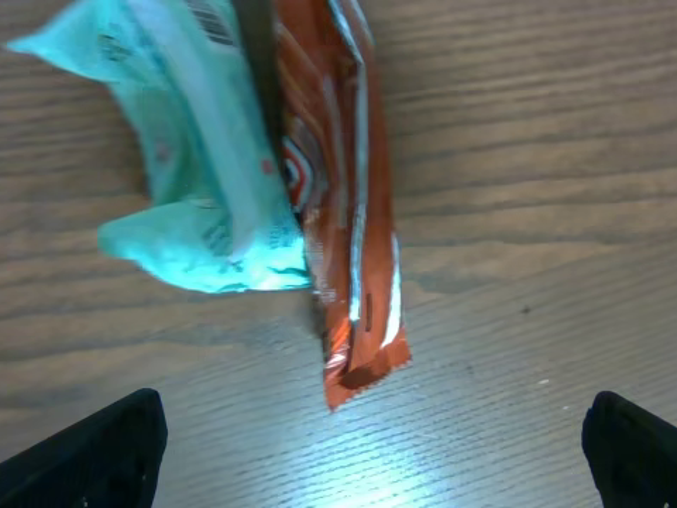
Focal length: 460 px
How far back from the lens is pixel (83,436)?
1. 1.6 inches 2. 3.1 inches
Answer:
2
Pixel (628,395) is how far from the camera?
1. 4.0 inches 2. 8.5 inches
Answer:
2
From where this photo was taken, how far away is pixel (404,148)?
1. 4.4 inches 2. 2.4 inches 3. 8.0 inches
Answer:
3
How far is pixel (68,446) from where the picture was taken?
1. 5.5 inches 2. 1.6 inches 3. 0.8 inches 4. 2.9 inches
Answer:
4
